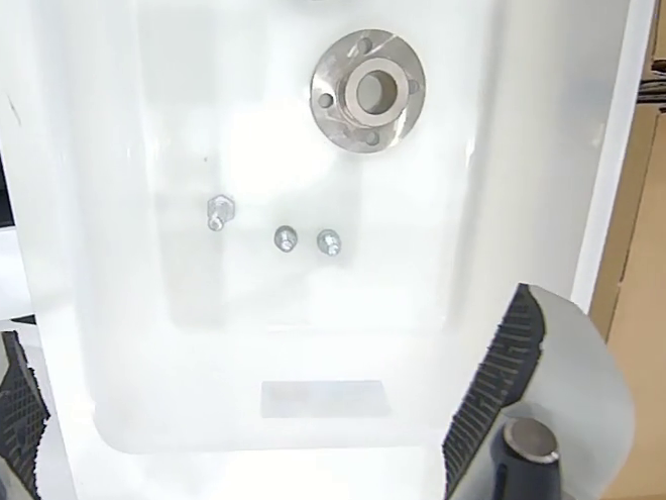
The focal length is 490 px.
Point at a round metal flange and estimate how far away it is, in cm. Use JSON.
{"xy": [368, 82], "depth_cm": 23.3}
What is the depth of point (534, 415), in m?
0.088
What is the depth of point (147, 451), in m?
0.206
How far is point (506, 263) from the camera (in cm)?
27.0
